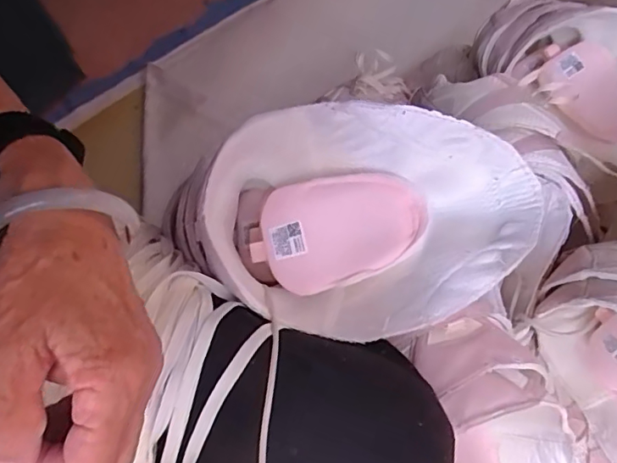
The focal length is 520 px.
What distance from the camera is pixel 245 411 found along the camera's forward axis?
1.693ft

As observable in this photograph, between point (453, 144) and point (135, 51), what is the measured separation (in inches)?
35.38

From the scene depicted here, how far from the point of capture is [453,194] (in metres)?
0.37

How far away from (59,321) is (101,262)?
31 millimetres

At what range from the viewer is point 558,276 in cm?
46.2

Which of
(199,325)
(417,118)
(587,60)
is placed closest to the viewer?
(199,325)

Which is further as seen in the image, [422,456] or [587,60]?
[587,60]

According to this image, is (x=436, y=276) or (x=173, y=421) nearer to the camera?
(x=173, y=421)

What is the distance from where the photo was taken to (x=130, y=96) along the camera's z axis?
0.81m

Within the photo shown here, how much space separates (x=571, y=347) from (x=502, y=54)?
1.072 feet

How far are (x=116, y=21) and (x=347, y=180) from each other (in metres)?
0.88

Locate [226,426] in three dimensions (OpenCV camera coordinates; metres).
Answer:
(-0.081, 0.193, 0.515)

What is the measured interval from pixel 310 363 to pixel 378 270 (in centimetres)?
9.6

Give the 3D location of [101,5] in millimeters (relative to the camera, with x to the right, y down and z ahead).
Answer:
(-419, -457, 1050)

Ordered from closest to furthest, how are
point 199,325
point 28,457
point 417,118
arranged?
point 28,457
point 199,325
point 417,118

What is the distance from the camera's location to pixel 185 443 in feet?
1.00

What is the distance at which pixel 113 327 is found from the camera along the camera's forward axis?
20.5 cm

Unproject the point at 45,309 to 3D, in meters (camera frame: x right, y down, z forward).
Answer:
(-0.098, 0.029, 0.194)

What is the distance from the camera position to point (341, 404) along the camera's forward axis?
0.29 m

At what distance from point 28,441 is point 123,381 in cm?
3.8

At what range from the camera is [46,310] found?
19.4 centimetres

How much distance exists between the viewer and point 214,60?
85.5 centimetres

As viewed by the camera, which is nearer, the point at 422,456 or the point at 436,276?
the point at 422,456
